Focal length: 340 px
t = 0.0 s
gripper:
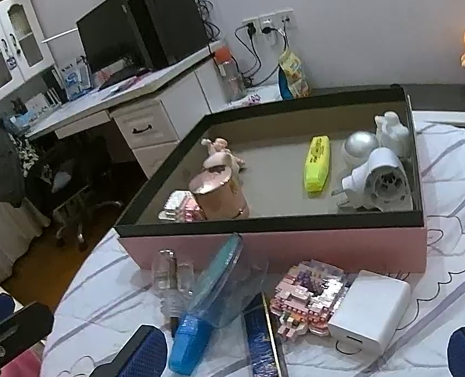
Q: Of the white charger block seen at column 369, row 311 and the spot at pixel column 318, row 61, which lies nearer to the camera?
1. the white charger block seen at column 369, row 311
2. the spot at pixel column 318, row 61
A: 1
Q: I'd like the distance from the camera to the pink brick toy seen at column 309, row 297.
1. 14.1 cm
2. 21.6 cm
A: 2
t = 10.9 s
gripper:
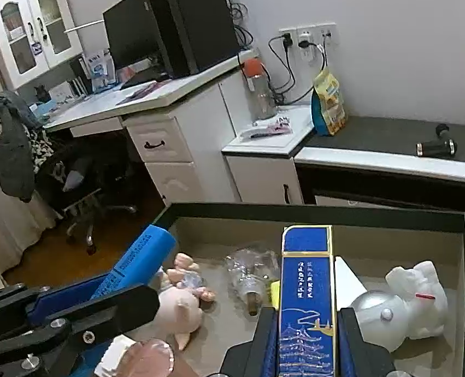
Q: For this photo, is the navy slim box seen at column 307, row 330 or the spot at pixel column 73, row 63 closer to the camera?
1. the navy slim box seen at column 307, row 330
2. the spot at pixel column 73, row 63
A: 1
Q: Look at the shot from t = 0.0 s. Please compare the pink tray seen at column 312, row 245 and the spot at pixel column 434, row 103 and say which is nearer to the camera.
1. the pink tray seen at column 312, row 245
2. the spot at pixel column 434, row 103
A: 1
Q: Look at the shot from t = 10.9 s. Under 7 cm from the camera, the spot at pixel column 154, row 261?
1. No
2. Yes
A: 1
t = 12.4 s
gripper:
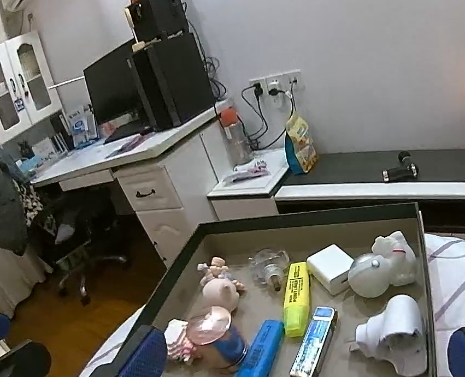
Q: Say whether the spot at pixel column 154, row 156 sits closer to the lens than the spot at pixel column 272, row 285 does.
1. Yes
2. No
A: 2
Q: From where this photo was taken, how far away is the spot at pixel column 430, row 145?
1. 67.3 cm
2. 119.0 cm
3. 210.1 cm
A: 2
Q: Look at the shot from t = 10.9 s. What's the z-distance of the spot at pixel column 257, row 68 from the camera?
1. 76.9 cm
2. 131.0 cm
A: 2
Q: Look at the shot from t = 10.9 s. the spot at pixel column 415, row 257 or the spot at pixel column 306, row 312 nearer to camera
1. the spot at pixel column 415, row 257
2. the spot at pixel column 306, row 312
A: 2
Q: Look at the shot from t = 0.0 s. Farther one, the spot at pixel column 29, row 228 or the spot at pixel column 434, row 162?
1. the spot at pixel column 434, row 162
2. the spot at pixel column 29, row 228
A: 2
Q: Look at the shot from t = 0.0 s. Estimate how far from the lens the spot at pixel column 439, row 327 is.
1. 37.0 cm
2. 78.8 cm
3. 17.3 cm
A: 3
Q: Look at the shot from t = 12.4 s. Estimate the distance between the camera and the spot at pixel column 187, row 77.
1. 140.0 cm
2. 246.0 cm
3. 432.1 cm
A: 1
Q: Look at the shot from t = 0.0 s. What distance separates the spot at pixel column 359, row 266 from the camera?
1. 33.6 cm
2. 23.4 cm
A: 2
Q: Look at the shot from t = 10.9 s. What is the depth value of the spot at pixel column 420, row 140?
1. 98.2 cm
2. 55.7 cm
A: 1
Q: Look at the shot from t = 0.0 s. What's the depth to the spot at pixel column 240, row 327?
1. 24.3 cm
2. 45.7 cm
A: 1
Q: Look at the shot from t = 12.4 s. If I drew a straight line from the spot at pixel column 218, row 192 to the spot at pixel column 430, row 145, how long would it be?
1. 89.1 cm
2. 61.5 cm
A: 1
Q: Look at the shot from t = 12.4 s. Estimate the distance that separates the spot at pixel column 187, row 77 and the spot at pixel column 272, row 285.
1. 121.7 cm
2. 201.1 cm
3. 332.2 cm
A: 1
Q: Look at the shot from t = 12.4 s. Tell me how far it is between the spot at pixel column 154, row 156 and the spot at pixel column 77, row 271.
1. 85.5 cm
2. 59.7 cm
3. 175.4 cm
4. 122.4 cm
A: 4
